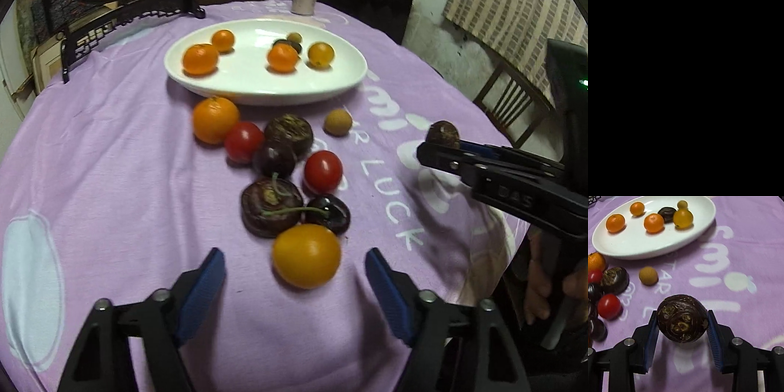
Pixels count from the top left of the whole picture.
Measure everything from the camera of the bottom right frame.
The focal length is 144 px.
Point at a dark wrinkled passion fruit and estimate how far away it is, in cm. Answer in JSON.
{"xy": [681, 321], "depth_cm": 9.6}
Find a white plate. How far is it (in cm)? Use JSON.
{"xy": [629, 247], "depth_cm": 24.3}
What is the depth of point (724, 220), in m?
0.266
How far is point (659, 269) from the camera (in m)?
0.210
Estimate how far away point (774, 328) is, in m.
0.128
